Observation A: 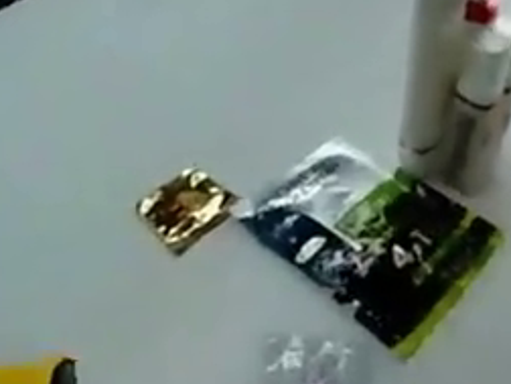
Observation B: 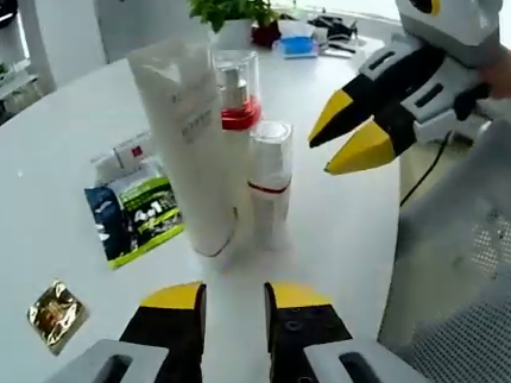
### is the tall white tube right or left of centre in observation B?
left

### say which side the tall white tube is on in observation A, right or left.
right

